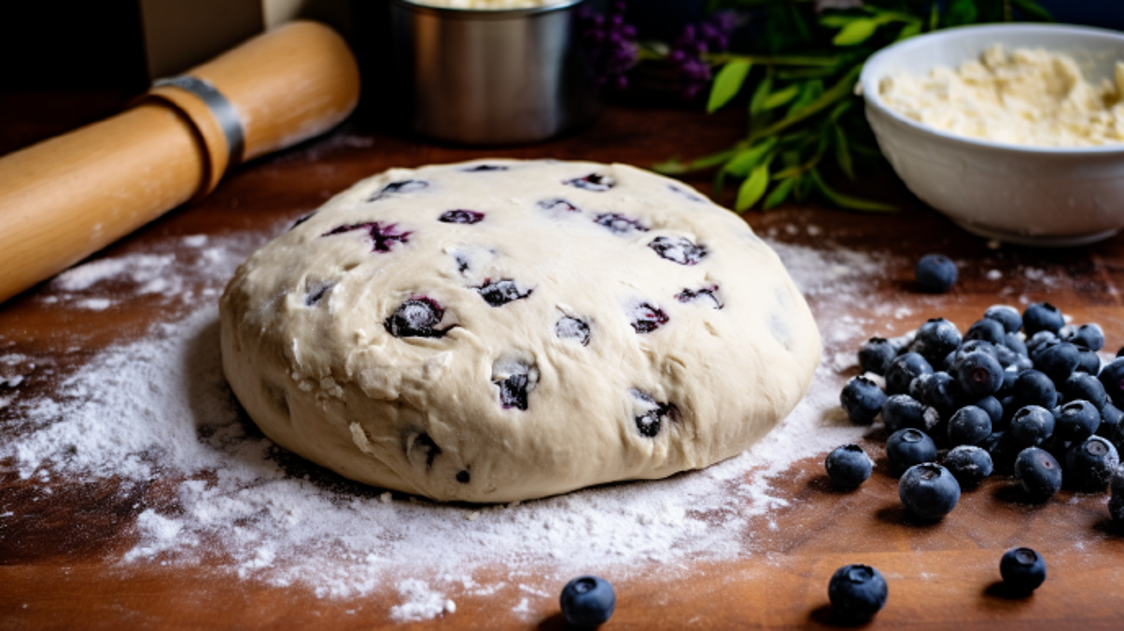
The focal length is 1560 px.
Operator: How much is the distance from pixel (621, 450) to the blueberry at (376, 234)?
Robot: 10 cm
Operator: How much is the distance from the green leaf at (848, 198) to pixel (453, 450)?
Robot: 21 cm
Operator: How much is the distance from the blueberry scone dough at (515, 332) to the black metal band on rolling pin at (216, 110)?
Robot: 19 cm
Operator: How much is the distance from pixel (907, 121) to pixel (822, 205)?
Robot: 6 cm
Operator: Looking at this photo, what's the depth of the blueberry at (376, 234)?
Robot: 46 cm
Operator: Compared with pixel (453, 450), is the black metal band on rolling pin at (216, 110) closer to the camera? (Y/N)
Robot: N
